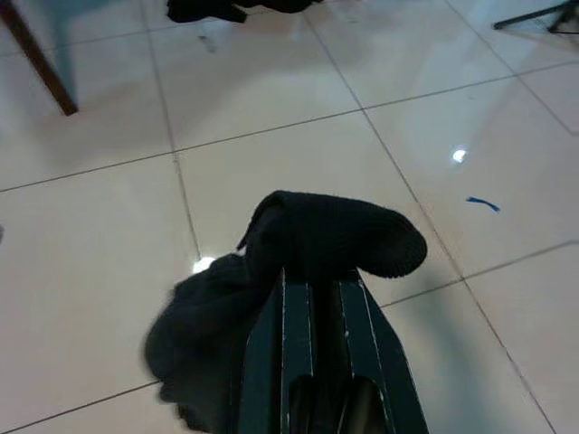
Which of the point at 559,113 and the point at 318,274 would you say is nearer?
the point at 318,274

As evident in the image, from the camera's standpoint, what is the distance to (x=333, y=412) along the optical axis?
0.073 m

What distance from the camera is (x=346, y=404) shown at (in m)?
0.071

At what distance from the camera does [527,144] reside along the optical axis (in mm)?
1057

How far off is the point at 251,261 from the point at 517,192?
1.068 metres

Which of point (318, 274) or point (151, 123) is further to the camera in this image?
point (151, 123)

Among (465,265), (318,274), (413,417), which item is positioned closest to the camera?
(413,417)

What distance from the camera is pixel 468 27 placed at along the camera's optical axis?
133.2cm

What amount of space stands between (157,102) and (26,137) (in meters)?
0.366

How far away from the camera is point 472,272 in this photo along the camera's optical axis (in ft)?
2.848

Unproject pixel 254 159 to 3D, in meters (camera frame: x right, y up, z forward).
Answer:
(-0.105, 0.155, 1.006)

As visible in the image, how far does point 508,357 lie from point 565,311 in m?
0.185

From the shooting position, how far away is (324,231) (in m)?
0.091

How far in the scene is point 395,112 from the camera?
110.8 centimetres

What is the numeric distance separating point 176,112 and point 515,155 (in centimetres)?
97.5

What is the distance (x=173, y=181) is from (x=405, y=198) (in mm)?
603

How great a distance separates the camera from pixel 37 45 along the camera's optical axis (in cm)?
89.7

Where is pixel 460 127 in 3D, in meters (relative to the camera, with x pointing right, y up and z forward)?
(0.488, 0.263, 1.083)

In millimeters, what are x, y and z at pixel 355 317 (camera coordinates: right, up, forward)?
(13, -21, 78)

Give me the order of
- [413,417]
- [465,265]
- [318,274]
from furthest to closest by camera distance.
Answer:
[465,265]
[318,274]
[413,417]

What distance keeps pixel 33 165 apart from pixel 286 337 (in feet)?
3.771

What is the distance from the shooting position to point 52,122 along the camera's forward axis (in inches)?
41.71

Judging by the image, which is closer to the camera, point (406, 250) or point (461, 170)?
point (406, 250)
